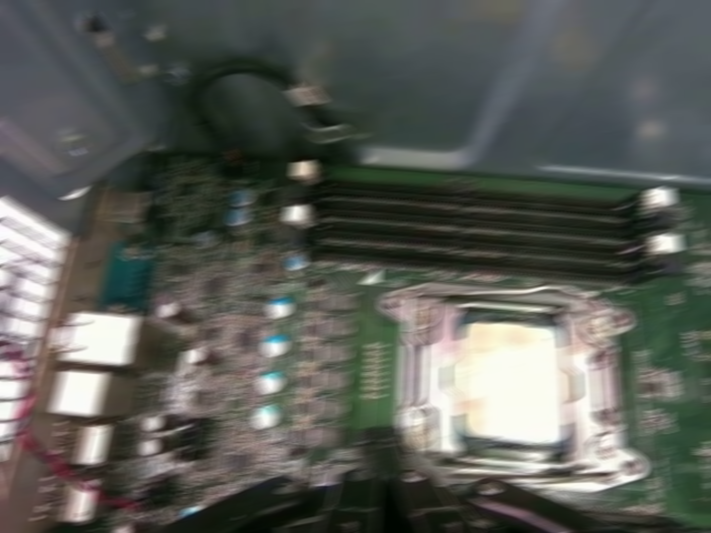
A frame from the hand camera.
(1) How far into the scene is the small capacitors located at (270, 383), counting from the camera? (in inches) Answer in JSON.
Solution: {"answer_in": 6.5}
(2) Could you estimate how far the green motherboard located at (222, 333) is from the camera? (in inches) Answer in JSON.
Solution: {"answer_in": 7.0}
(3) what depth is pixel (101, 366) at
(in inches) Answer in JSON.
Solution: {"answer_in": 5.9}
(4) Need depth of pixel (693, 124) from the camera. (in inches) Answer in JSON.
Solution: {"answer_in": 6.3}
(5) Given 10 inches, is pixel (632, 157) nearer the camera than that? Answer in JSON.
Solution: {"answer": true}
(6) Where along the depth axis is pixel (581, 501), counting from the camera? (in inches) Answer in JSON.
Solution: {"answer_in": 6.3}
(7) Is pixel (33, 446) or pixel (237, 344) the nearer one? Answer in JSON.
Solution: {"answer": "pixel (33, 446)"}
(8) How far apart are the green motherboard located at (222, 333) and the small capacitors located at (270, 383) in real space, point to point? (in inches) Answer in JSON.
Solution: {"answer_in": 1.2}
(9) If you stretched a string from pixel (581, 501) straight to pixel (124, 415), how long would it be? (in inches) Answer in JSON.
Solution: {"answer_in": 6.8}
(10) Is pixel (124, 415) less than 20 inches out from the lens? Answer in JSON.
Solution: {"answer": true}
